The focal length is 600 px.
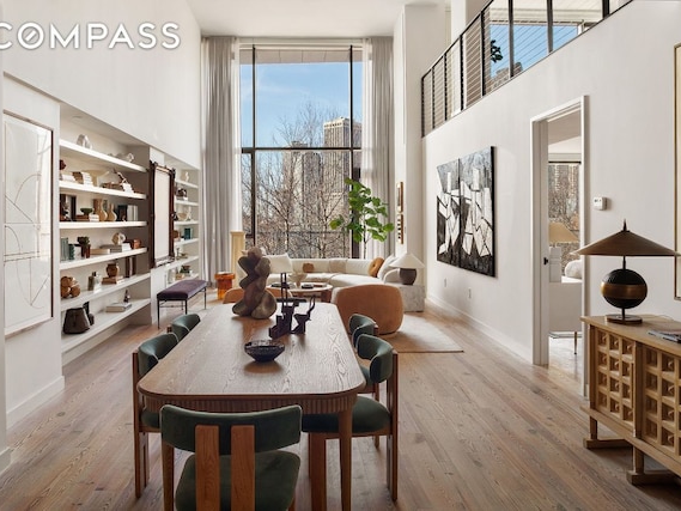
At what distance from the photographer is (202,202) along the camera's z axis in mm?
11513

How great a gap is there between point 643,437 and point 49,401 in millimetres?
3965

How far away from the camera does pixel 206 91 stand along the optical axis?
11551mm

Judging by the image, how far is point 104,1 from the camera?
611 cm

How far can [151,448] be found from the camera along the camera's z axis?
3.47 m

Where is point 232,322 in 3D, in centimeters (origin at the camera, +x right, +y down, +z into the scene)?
(-62, 39, 345)

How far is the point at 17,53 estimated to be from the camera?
403 cm

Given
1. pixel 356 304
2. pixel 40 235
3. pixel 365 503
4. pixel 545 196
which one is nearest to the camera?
pixel 365 503

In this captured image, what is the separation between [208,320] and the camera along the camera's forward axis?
3509mm

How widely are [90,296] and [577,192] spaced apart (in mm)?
8674

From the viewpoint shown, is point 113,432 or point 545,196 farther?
point 545,196

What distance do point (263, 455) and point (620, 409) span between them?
1997 mm

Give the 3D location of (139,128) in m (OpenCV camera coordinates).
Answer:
(-2.44, -1.54, 7.26)

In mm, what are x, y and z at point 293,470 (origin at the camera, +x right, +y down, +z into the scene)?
(-162, 749, 2071)

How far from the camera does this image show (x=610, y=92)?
4104 mm

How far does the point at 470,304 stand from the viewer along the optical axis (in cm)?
753

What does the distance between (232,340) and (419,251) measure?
772 centimetres

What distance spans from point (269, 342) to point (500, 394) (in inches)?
97.8

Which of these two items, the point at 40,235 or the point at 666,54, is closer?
the point at 666,54

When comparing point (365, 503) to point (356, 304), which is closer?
point (365, 503)

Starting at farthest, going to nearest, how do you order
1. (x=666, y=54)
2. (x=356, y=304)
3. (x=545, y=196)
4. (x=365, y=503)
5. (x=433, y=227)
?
(x=433, y=227)
(x=356, y=304)
(x=545, y=196)
(x=666, y=54)
(x=365, y=503)

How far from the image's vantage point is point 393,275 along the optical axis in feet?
28.1

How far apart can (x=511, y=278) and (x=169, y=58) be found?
19.7 feet
